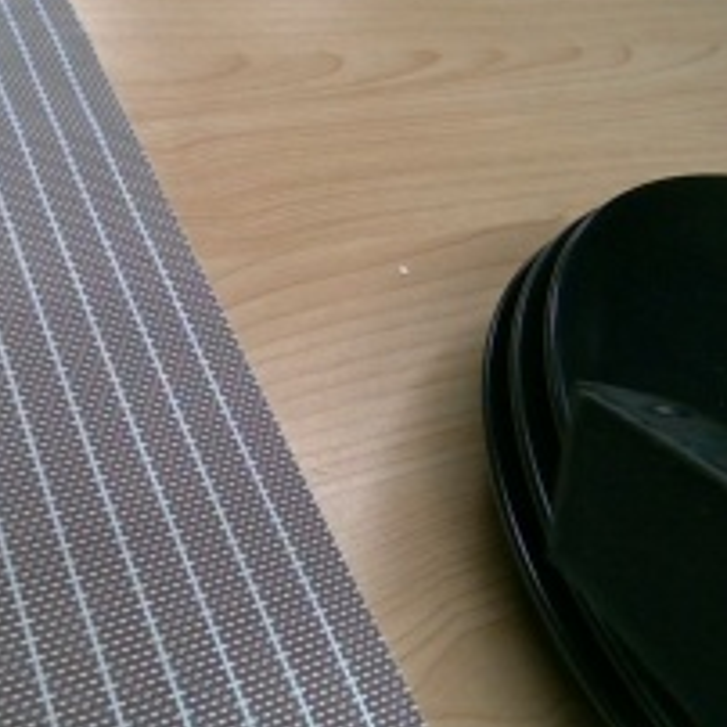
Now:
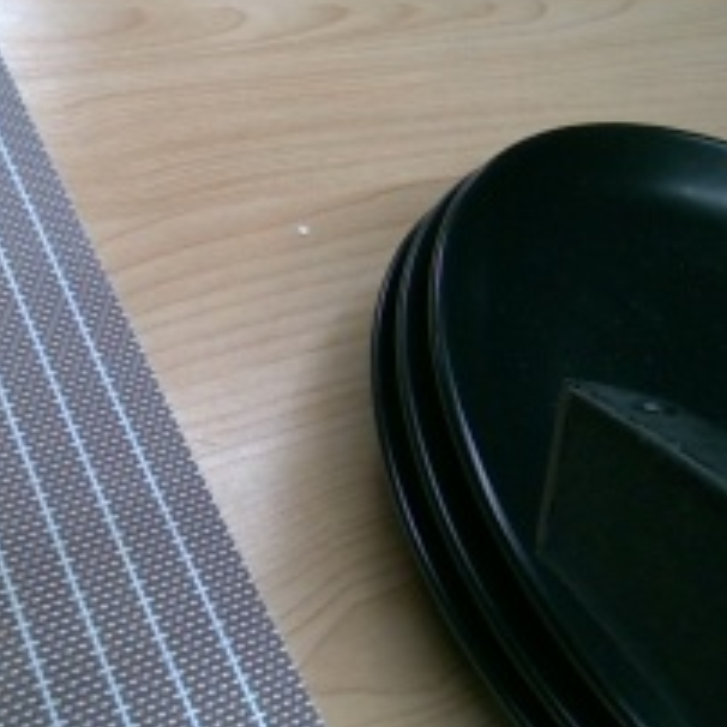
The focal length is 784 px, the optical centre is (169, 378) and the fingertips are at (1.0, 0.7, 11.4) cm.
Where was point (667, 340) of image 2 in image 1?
out of view
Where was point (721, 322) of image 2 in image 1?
out of view
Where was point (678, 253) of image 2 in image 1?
out of view
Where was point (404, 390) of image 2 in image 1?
[520, 427]
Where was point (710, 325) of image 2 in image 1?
out of view
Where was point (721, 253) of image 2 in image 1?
out of view
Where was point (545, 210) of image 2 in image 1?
[650, 257]
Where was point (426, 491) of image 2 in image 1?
[542, 523]
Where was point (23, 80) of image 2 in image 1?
[137, 121]
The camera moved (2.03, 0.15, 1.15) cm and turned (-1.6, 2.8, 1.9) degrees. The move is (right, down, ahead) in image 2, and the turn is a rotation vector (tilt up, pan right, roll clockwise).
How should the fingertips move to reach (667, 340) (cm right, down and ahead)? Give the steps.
Same point in image 1: out of view, so can't triangulate
Depth by eye ≈ 20.8 cm
Right of the camera = (x - centre x) · depth / focal length = (667 - 169) · 20.8 / 784 = 13.2 cm
Down from the camera = (y - centre y) · depth / focal length = (340 - 378) · 20.8 / 784 = -1.0 cm
From the fingertips = (right, down, depth) - fingertips = (13.2, -1.0, 20.8) - (1.0, 0.7, 11.4) = (12.2, -1.7, 9.4) cm
Between the fingers? no
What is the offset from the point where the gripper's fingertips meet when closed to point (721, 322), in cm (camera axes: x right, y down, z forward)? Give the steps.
Same point in image 1: out of view, so can't triangulate
Depth by eye ≈ 21.5 cm
Right of the camera ≈ 15.3 cm
Down from the camera ≈ -1.6 cm
From the fingertips = (right, down, depth) - fingertips = (15.3, -1.6, 21.5) - (1.0, 0.7, 11.4) = (14.3, -2.3, 10.1) cm
Between the fingers? no
